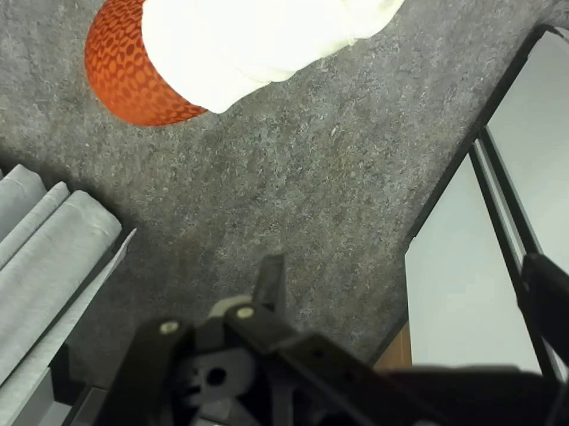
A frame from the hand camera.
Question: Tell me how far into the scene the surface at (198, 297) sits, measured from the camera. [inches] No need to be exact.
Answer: Looks like 82 inches.

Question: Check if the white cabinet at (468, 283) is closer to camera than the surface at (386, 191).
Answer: yes

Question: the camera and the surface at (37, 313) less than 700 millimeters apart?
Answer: no

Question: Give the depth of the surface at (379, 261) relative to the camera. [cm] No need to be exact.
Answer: Around 173 centimeters.

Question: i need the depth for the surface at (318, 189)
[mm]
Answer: Looks like 1605 millimeters.

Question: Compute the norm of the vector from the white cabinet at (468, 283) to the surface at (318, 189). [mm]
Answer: roughly 723 millimeters

